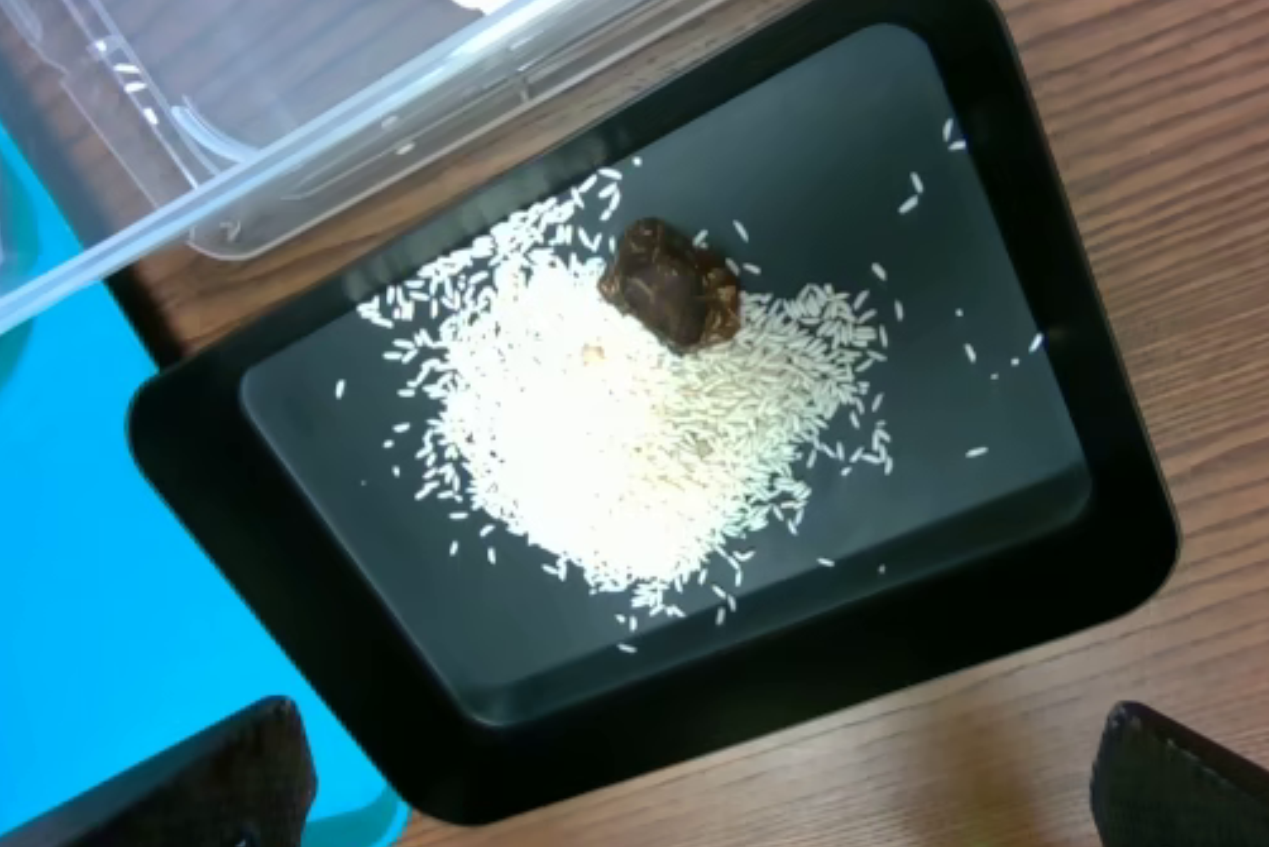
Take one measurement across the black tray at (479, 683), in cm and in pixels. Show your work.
True size ≈ 19.4 cm
Edges: (542, 160), (741, 738)
Apparent size = √((741 - 542)² + (738 - 160)²) = 611 px
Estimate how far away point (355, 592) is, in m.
0.303
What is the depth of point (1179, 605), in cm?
28.0
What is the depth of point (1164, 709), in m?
0.297
